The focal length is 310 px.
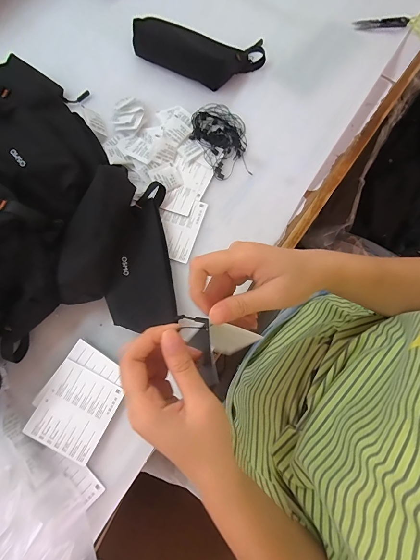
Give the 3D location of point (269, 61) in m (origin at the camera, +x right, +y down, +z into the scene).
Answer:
(0.100, -0.366, 0.513)

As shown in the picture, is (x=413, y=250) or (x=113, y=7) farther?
(x=413, y=250)

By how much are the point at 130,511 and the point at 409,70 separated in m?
0.975

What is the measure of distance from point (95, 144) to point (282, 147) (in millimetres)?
290

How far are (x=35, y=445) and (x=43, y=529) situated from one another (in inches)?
3.61

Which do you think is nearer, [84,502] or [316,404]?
[316,404]

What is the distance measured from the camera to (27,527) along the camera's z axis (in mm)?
308

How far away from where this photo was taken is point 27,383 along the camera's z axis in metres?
0.413

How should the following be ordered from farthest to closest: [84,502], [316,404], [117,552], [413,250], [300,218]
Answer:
[413,250], [117,552], [300,218], [84,502], [316,404]

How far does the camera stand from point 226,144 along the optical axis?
1.588 feet

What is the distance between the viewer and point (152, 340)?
0.221m

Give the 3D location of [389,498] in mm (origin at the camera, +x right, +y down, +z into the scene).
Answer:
(118, 143, 200)

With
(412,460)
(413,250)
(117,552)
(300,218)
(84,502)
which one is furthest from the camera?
(413,250)

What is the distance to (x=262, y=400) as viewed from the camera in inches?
14.27

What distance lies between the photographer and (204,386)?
0.222 m

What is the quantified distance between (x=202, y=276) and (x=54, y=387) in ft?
0.940

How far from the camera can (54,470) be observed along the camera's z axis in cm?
37.4

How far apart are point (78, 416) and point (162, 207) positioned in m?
0.307

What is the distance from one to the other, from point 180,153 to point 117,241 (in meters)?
0.181

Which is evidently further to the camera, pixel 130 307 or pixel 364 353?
pixel 130 307

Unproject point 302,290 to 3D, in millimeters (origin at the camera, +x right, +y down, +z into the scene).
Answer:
(78, 9, 255)

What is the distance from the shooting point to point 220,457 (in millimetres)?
215

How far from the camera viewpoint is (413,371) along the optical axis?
24.7 cm
